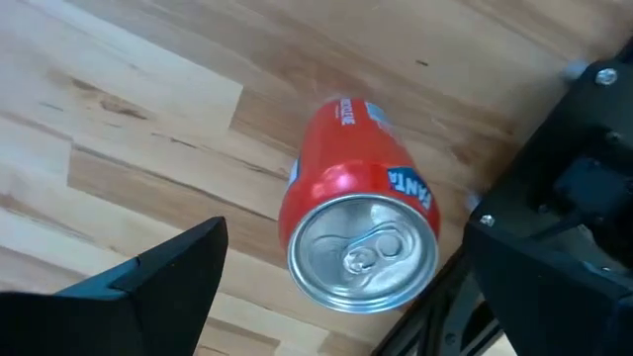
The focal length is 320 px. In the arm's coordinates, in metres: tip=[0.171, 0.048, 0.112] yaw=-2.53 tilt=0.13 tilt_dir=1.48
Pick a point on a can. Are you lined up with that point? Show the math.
Can: at (358, 229)
Spot straight below the gripper: (353, 217)
Offset right in the image ≈ 0.002 m
Offset up in the image ≈ -0.005 m
Image right, in the arm's axes = (cos(yaw), sin(yaw)) = (cos(-2.53), sin(-2.53)) = (-0.819, -0.574)
Image up, in the arm's axes = (-sin(yaw), cos(yaw)) = (0.574, -0.819)
Move = offset right × image right + offset up × image up = 0.002 × (-0.819, -0.574) + (-0.005) × (0.574, -0.819) = (-0.005, 0.003) m
Target = tip + move = (0.171, 0.048) + (-0.005, 0.003) = (0.166, 0.051) m
Length of the move = √((-0.005)² + 0.003²) = 0.006 m
Lined up (within 0.02 m)? 0.006 < 0.02, so yes
